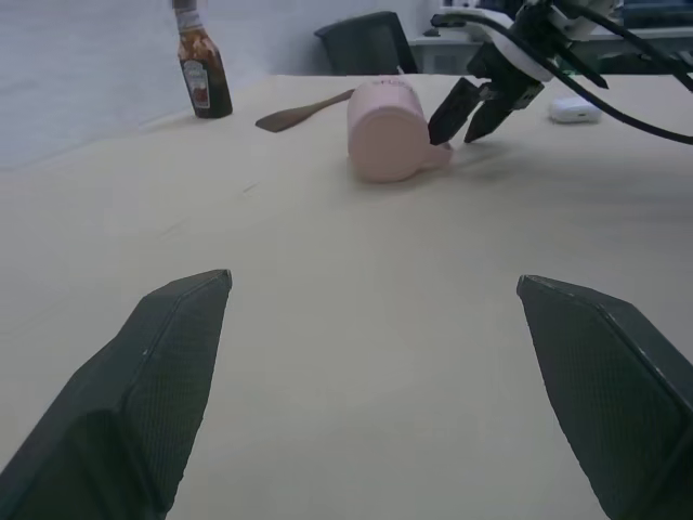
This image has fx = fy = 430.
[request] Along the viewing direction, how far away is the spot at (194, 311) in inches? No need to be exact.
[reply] 3
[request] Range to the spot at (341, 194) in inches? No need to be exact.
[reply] 16
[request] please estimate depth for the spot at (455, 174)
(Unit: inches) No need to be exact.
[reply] 16
